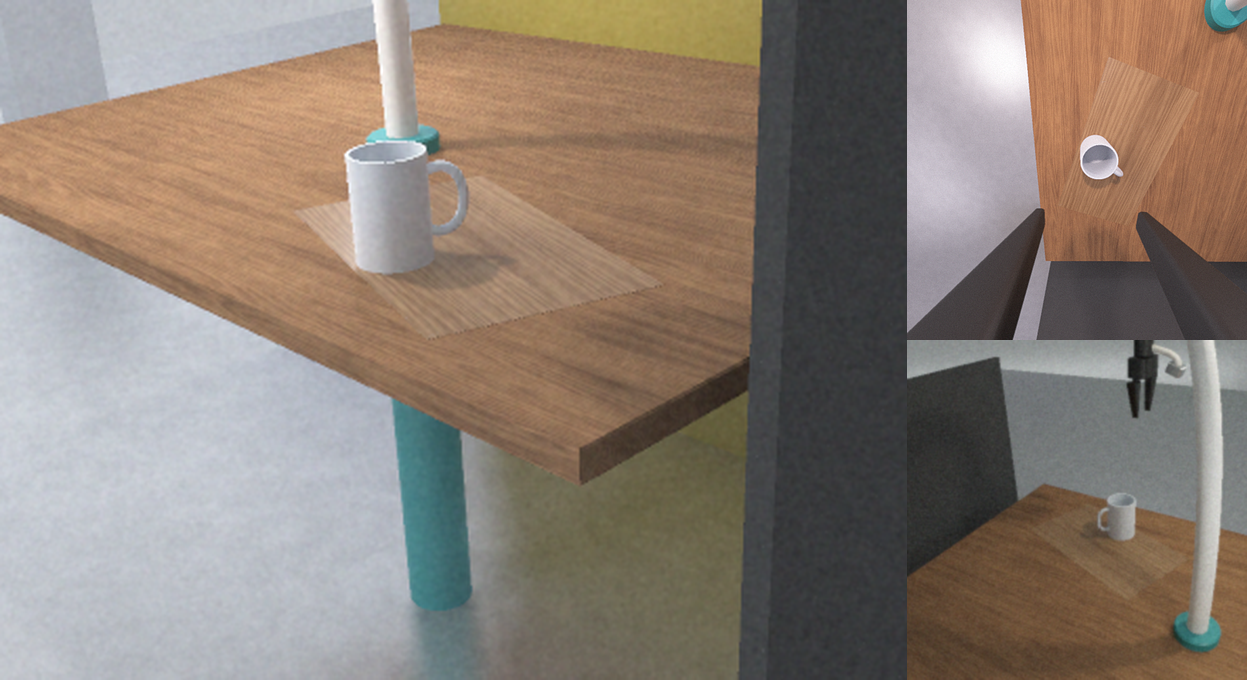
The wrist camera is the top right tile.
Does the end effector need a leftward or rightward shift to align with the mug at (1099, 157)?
Right.
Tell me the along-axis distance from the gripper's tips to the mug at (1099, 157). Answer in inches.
13.0 inches.
